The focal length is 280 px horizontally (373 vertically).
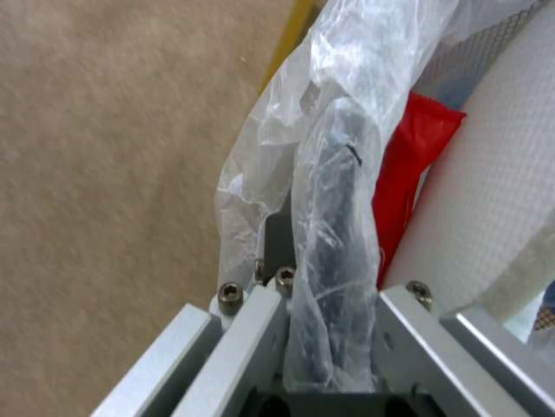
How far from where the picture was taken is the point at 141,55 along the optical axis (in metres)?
0.502

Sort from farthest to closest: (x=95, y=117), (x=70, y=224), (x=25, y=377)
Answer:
(x=95, y=117) > (x=70, y=224) > (x=25, y=377)

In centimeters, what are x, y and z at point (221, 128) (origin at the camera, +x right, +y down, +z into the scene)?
(-10.2, -11.3, 51.8)

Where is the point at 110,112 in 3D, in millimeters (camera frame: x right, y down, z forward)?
(-263, -115, 442)

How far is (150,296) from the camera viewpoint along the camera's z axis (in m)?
0.376

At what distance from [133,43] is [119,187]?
0.223m

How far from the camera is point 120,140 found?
432 mm

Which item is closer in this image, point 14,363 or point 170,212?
point 14,363

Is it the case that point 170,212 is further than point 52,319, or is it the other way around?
point 170,212

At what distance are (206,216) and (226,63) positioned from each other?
0.875 feet

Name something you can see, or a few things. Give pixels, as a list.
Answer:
- plastic liner [323,233]
- red wrapper [404,174]

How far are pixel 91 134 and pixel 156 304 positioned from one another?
8.48 inches

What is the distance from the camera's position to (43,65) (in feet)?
1.393

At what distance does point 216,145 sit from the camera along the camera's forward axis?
19.73 inches

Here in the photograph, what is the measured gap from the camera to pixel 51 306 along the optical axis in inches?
13.02

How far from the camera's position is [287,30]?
0.481 meters

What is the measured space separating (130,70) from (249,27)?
0.930 ft

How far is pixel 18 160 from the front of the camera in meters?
0.368
